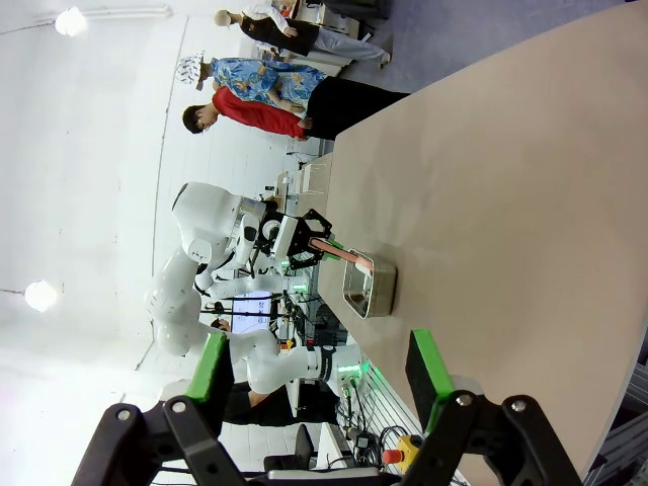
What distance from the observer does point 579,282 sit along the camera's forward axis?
30.7 centimetres

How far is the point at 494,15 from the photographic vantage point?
1604 mm

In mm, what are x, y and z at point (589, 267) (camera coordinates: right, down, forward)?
(260, 19, 296)

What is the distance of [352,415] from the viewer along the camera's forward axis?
1226 millimetres

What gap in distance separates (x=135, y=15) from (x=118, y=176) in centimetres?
212.6

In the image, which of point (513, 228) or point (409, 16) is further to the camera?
point (409, 16)

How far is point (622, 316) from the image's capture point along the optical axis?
25.0 cm

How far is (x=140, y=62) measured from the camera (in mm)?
3633

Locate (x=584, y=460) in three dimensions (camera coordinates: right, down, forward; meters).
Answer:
(0.253, 0.208, 0.250)

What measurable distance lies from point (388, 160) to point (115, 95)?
4194 millimetres

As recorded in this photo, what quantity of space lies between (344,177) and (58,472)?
128.34 inches

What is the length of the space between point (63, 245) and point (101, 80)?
6.818 ft

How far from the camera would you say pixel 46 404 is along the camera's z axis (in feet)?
8.87

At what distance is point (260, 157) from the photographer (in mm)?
4163

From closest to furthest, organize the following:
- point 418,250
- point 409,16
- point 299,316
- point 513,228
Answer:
point 513,228, point 418,250, point 299,316, point 409,16

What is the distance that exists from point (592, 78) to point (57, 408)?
4.28 metres

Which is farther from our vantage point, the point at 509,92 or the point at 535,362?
the point at 509,92

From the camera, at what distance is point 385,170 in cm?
84.1

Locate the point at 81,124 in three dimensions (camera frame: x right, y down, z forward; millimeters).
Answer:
(-2977, -1505, 3551)

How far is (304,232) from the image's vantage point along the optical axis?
27.60 inches

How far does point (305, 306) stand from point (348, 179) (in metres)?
1.40

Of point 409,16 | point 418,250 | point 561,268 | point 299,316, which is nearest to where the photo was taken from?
point 561,268

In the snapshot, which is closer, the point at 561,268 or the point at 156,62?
the point at 561,268
